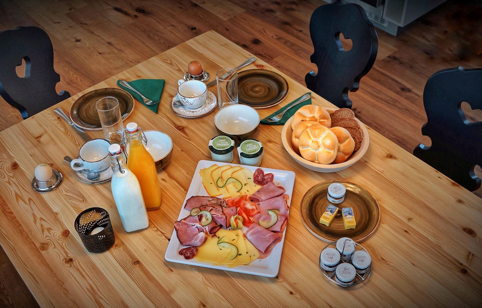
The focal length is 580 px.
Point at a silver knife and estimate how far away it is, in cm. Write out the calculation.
Position in the image: (235, 69)
Opposite edges: (206, 86), (255, 58)
Span in the image = √((255 − 206)² + (86 − 58)²) = 56 px
Physical span ≈ 18.9 cm
Distance = focal length × physical span / span in the image = 580 × 18.9 / 56 = 195.8 cm
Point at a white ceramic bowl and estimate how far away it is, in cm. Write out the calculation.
Position in the image: (322, 166)
Opposite edges: (283, 144), (366, 152)
Span in the image = √((366 − 283)² + (152 − 144)²) = 83 px
Physical span ≈ 22.4 cm
Distance = focal length × physical span / span in the image = 580 × 22.4 / 83 = 156.5 cm
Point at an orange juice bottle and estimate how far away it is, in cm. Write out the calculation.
Position in the image: (143, 167)
Opposite edges: (129, 123), (155, 209)
Span in the image = √((155 − 129)² + (209 − 123)²) = 90 px
Physical span ≈ 21.9 cm
Distance = focal length × physical span / span in the image = 580 × 21.9 / 90 = 141.1 cm
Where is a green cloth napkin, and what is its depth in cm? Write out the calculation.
Position in the image: (287, 114)
Opposite edges: (261, 124), (311, 98)
Span in the image = √((311 − 261)² + (124 − 98)²) = 56 px
Physical span ≈ 16.6 cm
Distance = focal length × physical span / span in the image = 580 × 16.6 / 56 = 171.9 cm
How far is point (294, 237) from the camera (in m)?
1.454
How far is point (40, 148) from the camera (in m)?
1.693
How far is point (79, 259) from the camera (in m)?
1.428
